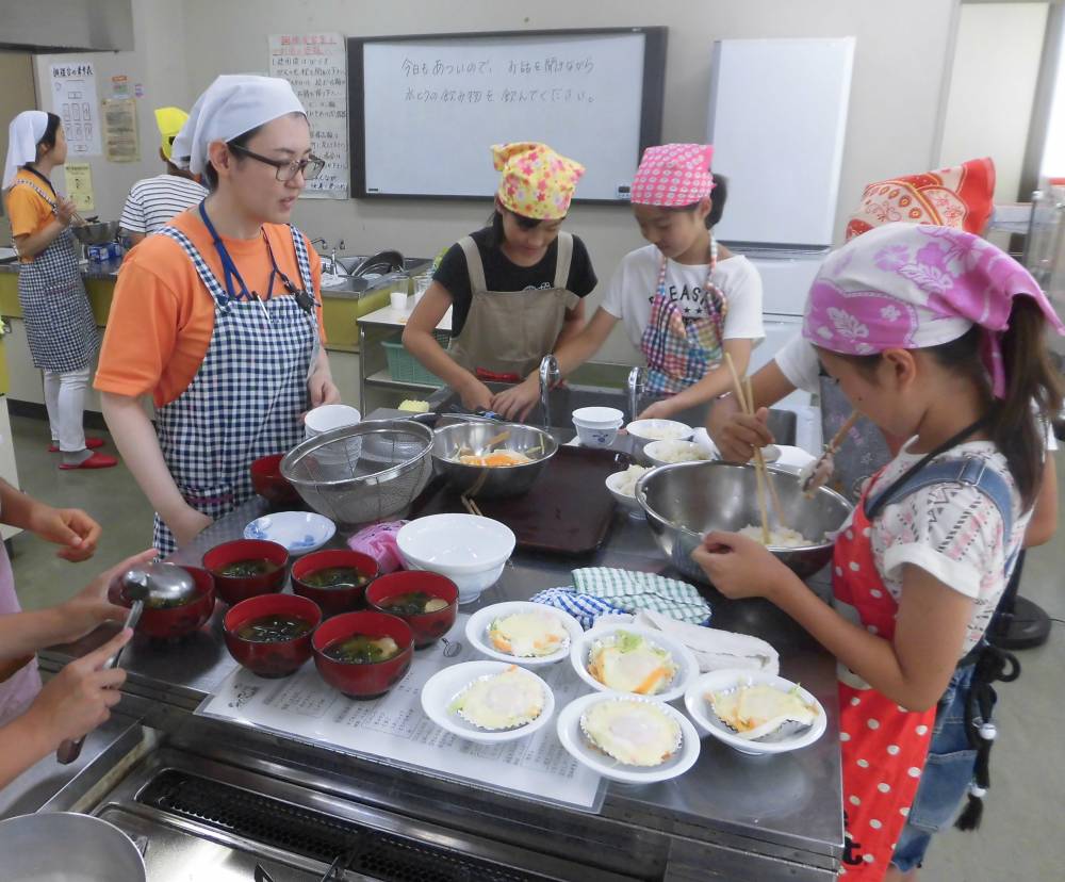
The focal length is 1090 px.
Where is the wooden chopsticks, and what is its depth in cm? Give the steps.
Pixel: (757, 455)
Edge pixels: (727, 353), (768, 542)
Apparent size = √((768 − 727)² + (542 − 353)²) = 193 px
Physical size ≈ 29.7 cm
Distance from the camera = focal length × physical size / apparent size = 1090 × 29.7 / 193 = 167.7 cm
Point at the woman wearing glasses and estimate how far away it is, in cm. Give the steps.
Pixel: (219, 315)
Edge pixels: (168, 552), (264, 79)
Apparent size = √((264 − 168)² + (552 − 79)²) = 483 px
Physical size ≈ 80.2 cm
Distance from the camera = focal length × physical size / apparent size = 1090 × 80.2 / 483 = 181.0 cm
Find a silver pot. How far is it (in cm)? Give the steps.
Pixel: (734, 510)
Edge pixels: (636, 497), (842, 523)
Apparent size = √((842 − 636)² + (523 − 497)²) = 208 px
Physical size ≈ 32.7 cm
Distance from the camera = focal length × physical size / apparent size = 1090 × 32.7 / 208 = 171.4 cm
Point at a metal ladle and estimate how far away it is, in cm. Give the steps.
Pixel: (141, 593)
Edge pixels: (60, 762), (170, 564)
Apparent size = √((170 − 60)² + (762 − 564)²) = 227 px
Physical size ≈ 28.6 cm
Distance from the camera = focal length × physical size / apparent size = 1090 × 28.6 / 227 = 137.3 cm
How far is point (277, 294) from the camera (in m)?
1.905
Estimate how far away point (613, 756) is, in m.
1.191
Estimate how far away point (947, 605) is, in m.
1.249
